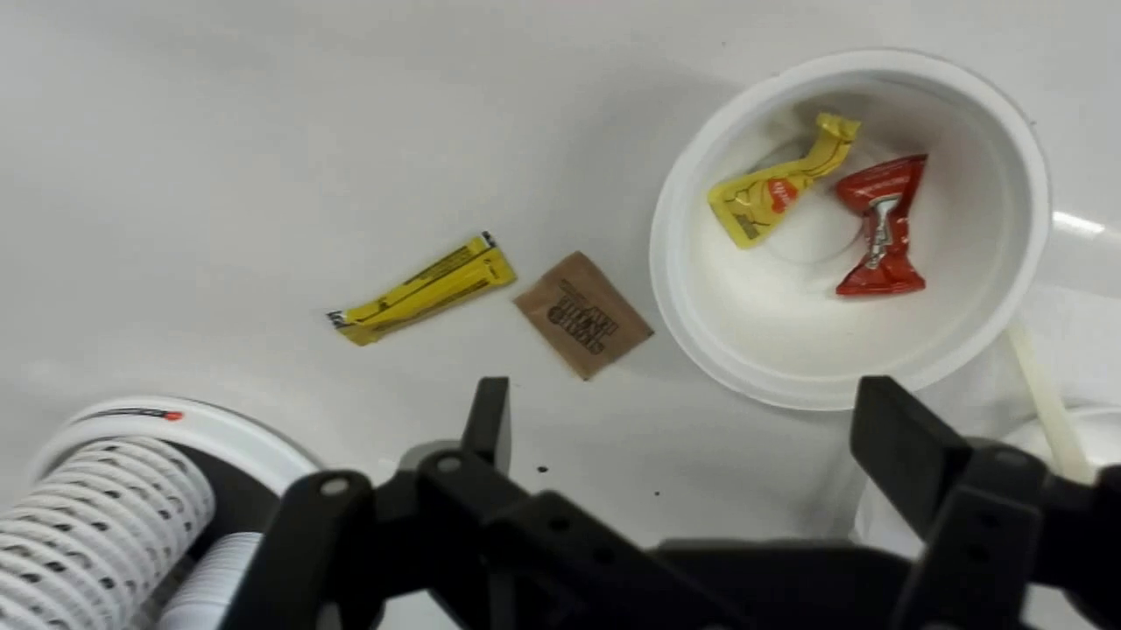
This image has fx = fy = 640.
The z-distance from the camera to the red packet near [880, 233] is 11.9 inches.
From the lens, the yellow stick is about 13.6 inches away.
Between the white bowl near [789, 337] and the yellow packet near [771, 198], the distance is 2.8 inches.
distance from the orange sachet near [586, 315] to the yellow stick near [425, 292] is roughly 3.5 inches
The white bowl has a depth from the camera of 12.4 inches.
